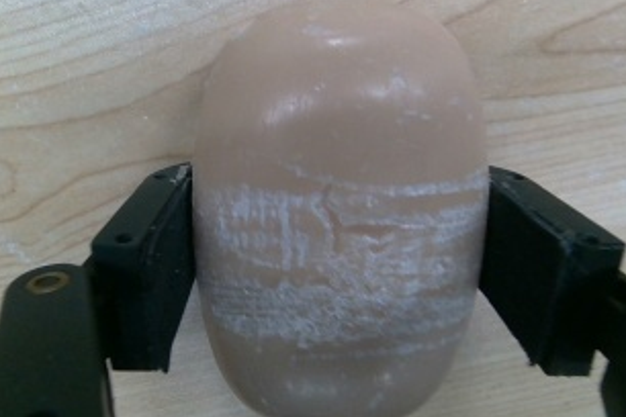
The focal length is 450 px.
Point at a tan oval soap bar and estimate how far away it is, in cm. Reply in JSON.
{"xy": [342, 168], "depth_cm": 6.6}
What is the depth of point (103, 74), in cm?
9.6
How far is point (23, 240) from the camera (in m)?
0.10
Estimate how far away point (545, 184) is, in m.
0.10
